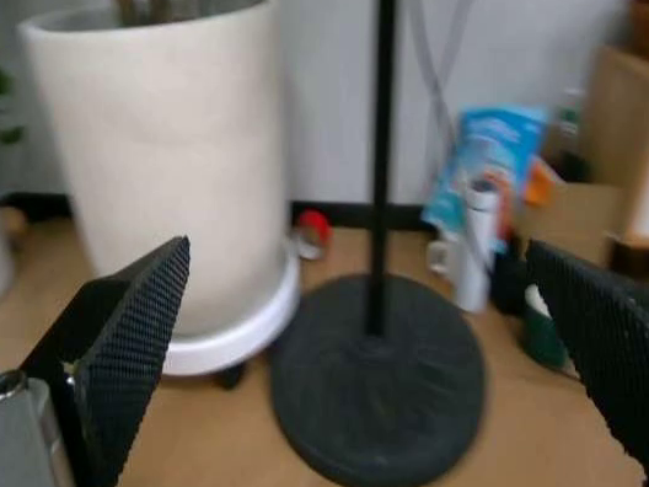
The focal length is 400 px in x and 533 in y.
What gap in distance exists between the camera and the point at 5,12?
111.4 centimetres

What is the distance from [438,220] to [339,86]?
370 millimetres

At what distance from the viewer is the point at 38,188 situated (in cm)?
131.5

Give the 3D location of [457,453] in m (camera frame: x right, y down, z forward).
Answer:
(0.218, 0.258, 0.652)

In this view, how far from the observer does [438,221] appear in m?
0.988

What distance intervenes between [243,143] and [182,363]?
33.3 centimetres

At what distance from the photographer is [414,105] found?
1051 millimetres

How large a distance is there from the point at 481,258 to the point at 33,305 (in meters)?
1.114

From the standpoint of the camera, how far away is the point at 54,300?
3.358ft

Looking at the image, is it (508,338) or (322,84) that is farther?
(322,84)

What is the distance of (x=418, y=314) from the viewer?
0.840m

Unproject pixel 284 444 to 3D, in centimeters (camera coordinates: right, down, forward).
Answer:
(-7.2, 27.1, 70.9)

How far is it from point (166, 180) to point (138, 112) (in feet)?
0.272

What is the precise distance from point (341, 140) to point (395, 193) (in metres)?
0.196

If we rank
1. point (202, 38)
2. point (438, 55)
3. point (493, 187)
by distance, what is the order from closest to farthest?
point (202, 38) < point (493, 187) < point (438, 55)

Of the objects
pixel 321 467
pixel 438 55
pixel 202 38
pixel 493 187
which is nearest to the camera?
pixel 202 38

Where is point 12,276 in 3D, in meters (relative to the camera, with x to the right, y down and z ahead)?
(-0.884, 0.069, 1.091)

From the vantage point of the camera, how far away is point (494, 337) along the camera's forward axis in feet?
2.836

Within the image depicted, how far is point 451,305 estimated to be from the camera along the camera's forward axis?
0.869 metres

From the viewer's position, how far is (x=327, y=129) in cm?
110.9

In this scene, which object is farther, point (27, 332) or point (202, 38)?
point (27, 332)

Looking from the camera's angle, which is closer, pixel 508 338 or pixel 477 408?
pixel 477 408

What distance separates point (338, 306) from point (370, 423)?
0.785 feet
